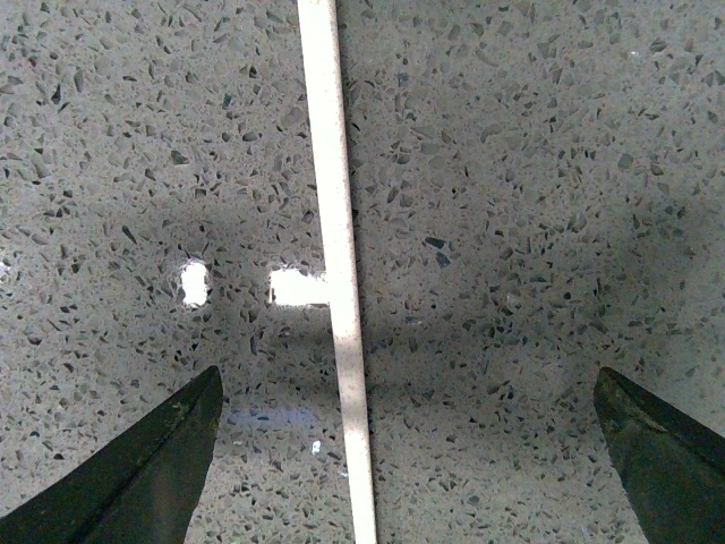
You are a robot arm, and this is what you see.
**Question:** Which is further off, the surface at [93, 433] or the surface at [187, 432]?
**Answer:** The surface at [93, 433], I'd say.

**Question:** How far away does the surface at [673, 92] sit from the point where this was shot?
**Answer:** It's 9 centimetres away.

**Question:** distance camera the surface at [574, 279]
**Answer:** Close to 10 centimetres.

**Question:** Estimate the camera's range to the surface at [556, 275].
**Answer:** Its depth is about 10 centimetres.

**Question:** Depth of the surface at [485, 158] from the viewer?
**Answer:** Estimated at 10 centimetres.

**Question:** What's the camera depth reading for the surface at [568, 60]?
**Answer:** Its depth is about 9 centimetres.

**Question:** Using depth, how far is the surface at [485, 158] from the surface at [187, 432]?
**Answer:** About 8 centimetres.

